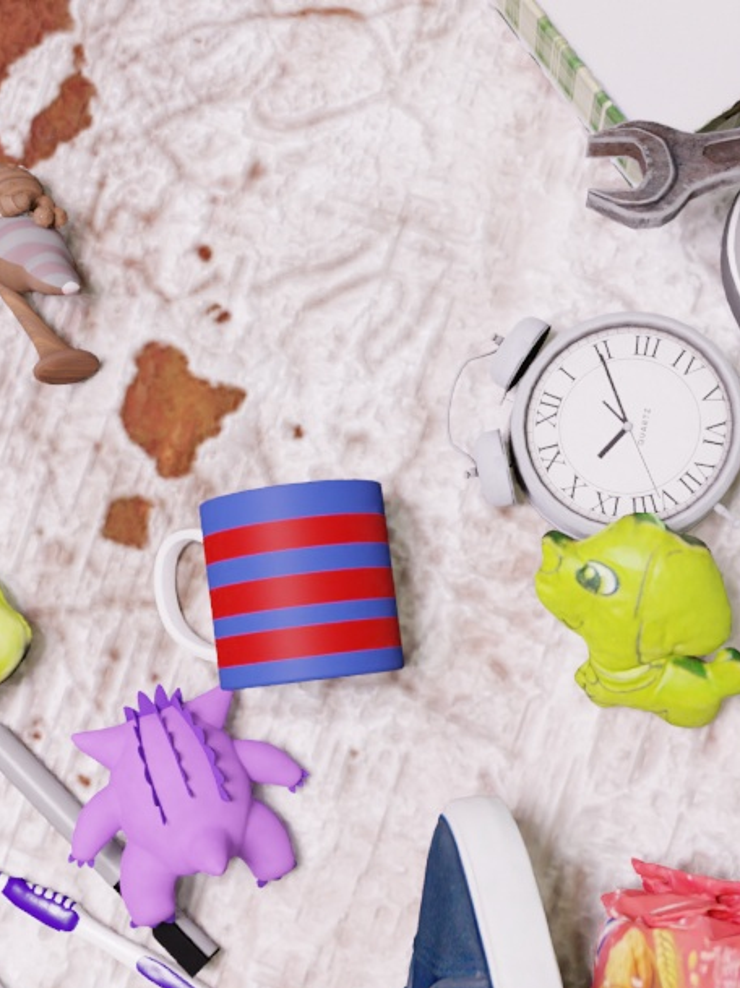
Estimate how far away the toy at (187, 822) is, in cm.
61.6
